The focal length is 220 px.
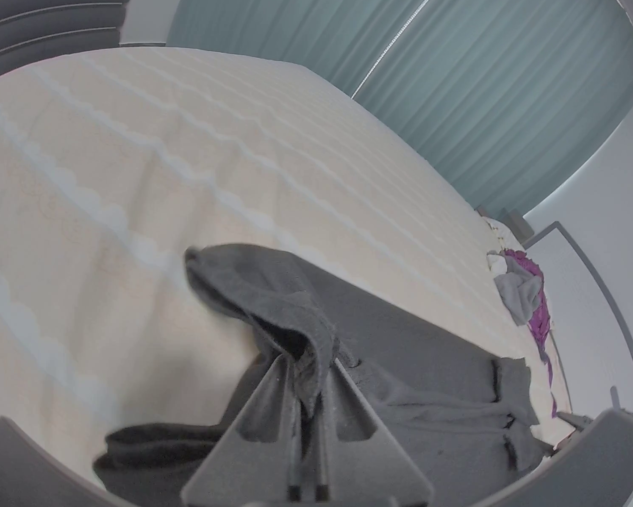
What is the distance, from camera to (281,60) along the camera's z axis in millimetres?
1184

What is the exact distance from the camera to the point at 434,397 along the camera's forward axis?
0.517ft

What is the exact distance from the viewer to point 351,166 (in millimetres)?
354

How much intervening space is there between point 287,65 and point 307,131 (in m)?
0.76

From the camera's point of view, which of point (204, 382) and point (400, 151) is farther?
point (400, 151)

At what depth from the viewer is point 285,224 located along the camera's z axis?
0.620 ft

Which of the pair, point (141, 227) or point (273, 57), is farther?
point (273, 57)

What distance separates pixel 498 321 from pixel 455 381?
0.32 m

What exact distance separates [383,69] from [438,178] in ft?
2.72

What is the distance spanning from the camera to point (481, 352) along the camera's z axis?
25.3 centimetres

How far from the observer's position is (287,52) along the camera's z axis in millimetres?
1144

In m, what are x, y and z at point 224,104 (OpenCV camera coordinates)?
(-0.128, -0.209, 0.255)

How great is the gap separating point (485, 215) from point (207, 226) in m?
2.04

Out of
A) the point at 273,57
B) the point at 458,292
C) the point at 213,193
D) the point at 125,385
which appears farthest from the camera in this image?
the point at 273,57

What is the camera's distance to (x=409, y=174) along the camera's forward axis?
1.951 feet

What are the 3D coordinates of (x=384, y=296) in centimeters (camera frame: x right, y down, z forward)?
(6.8, 4.3, 21.2)

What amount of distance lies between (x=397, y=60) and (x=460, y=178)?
3.151 feet

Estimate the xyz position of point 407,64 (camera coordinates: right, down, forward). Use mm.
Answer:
(589, -1181, 1047)

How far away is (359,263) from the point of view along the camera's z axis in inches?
8.56

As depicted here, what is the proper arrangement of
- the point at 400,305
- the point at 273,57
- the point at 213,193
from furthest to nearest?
1. the point at 273,57
2. the point at 400,305
3. the point at 213,193

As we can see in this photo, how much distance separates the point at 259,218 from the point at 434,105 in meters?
1.61

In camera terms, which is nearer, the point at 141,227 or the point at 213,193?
the point at 141,227

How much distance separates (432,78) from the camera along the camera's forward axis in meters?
1.06
